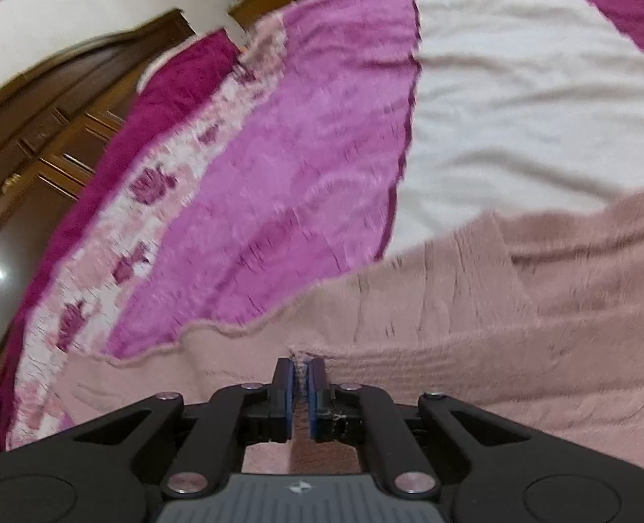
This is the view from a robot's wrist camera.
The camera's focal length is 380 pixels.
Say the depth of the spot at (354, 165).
40.6 centimetres.
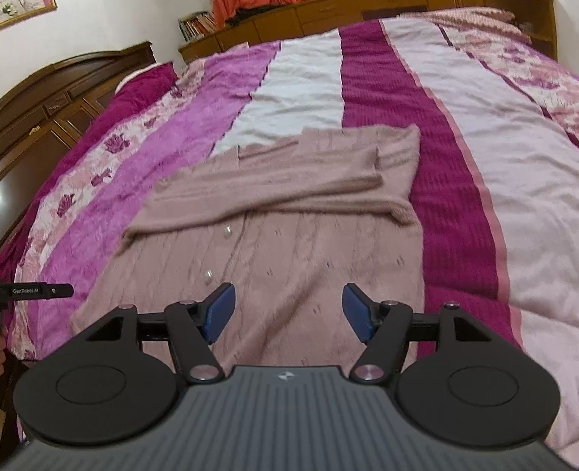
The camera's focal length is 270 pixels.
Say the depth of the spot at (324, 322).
23.3 centimetres.
